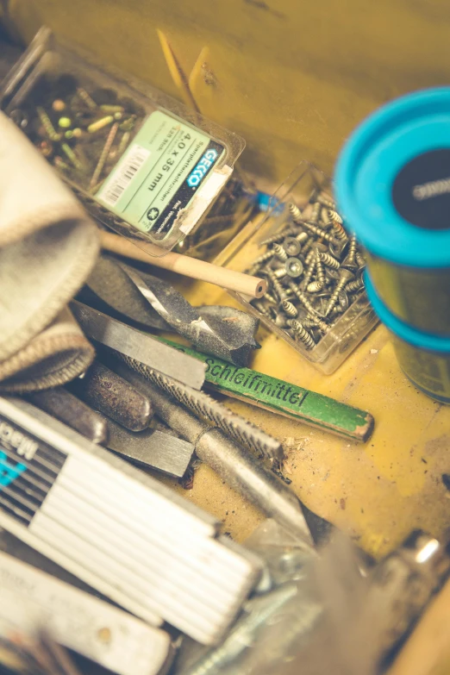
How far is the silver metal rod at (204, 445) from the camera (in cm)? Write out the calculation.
Edge pixels: (118, 367), (312, 537)
Actual size across the line of sight ≈ 10.0 cm
Apparent size = sqrt((312 - 118)^2 + (537 - 367)^2) = 258 px
Focal length ≈ 1290 px
Depth = focal length * actual size / apparent size = 1290 * 10.0 / 258 = 50.0 cm
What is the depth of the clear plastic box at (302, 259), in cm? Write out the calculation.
Edge pixels: (261, 221), (376, 327)
Actual size across the line of sight ≈ 6.6 cm
Apparent size = sqrt((376 - 261)^2 + (327 - 221)^2) = 156 px
Depth = focal length * actual size / apparent size = 1290 * 6.6 / 156 = 54.6 cm
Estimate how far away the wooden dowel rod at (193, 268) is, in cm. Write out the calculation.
Edge pixels: (99, 238), (265, 291)
Actual size across the line of sight ≈ 7.2 cm
Apparent size = sqrt((265 - 99)^2 + (291 - 238)^2) = 174 px
Depth = focal length * actual size / apparent size = 1290 * 7.2 / 174 = 53.4 cm
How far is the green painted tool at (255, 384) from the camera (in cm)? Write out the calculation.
Edge pixels: (162, 340), (372, 416)
Actual size across the line of sight ≈ 8.9 cm
Apparent size = sqrt((372 - 162)^2 + (416 - 340)^2) = 223 px
Depth = focal length * actual size / apparent size = 1290 * 8.9 / 223 = 51.5 cm
